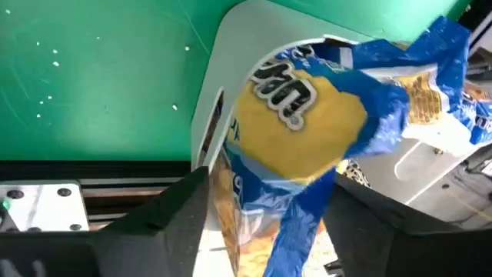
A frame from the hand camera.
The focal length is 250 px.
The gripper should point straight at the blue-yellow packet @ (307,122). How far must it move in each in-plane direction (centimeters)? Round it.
1 right and 3 up
